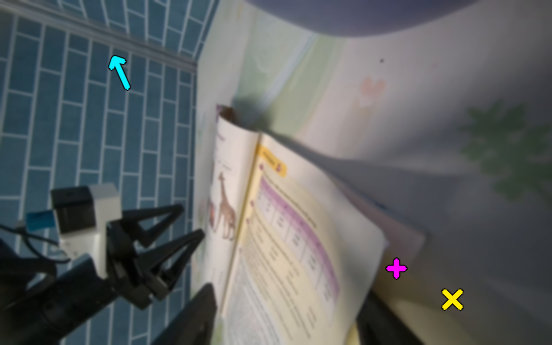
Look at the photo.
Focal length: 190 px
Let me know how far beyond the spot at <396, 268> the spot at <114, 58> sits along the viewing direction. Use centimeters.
41.7 cm
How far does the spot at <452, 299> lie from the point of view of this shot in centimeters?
8.0 cm
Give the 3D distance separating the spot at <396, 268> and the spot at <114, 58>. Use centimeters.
73.4 cm
